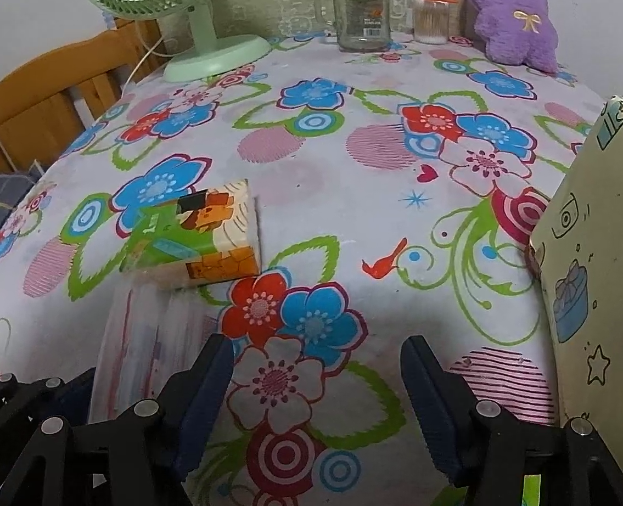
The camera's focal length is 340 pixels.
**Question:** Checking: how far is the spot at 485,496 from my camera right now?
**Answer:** That's 4.4 centimetres.

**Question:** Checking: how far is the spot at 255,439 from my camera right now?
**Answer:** That's 11.6 centimetres.

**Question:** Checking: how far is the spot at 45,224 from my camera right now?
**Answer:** That's 23.3 centimetres.

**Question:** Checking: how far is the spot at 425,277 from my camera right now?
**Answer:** That's 15.5 centimetres.

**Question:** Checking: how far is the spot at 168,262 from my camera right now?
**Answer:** That's 15.1 centimetres.

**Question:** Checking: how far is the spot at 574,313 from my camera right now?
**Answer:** That's 9.8 centimetres.

